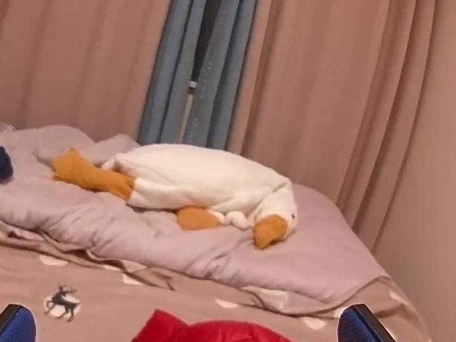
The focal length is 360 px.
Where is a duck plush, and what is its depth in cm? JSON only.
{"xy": [212, 188], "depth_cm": 96.8}
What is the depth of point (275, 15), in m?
1.376
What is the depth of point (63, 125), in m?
1.513
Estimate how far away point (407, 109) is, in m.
1.442
